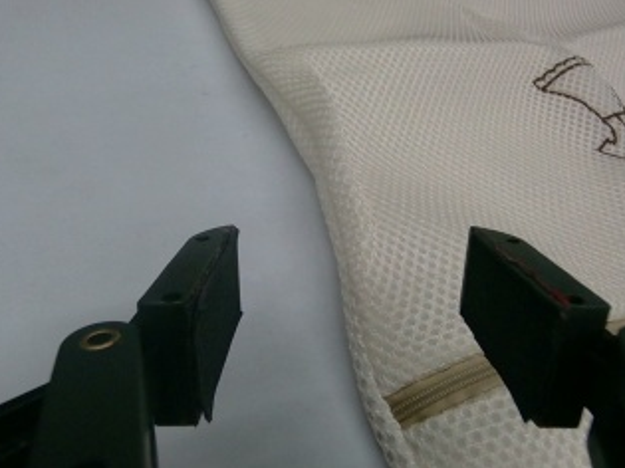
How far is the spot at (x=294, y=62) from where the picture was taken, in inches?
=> about 9.0 in
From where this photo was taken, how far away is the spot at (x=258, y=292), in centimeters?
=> about 15.7 cm
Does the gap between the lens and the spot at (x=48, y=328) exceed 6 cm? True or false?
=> true
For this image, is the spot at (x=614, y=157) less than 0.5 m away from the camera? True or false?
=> true
